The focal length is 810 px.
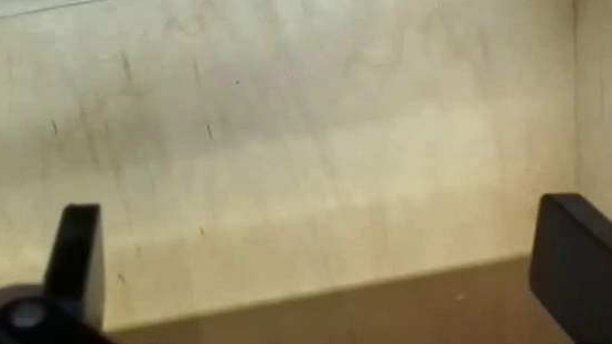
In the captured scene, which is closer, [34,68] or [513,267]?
[34,68]

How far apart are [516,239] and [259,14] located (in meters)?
0.181

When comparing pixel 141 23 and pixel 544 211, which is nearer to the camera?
pixel 544 211

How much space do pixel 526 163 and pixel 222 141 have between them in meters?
0.154

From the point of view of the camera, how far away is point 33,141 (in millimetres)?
380

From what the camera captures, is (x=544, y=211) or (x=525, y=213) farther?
(x=525, y=213)

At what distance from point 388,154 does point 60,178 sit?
16.5 centimetres

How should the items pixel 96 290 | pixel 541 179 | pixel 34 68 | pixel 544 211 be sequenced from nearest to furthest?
1. pixel 96 290
2. pixel 544 211
3. pixel 34 68
4. pixel 541 179

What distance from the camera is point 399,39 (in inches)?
15.69

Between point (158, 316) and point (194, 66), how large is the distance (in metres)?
0.136

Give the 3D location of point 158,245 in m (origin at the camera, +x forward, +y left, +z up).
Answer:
(0.412, 0.076, -0.038)

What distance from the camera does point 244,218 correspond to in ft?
1.365

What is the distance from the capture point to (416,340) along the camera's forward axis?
0.450 meters

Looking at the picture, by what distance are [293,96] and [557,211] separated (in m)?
0.246

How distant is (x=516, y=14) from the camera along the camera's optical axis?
0.404 m

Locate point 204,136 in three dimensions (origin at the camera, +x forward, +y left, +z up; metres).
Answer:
(0.397, 0.050, 0.018)

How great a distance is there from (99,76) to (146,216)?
0.251 ft

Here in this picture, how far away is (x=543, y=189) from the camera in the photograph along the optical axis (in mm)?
438

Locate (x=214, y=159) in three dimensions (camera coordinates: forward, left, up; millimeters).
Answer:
(402, 46, 6)

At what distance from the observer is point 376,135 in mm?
414

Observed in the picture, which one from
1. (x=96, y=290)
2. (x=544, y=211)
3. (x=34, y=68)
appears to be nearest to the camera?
(x=96, y=290)

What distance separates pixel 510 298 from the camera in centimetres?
45.4

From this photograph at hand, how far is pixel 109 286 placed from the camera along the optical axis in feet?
1.355
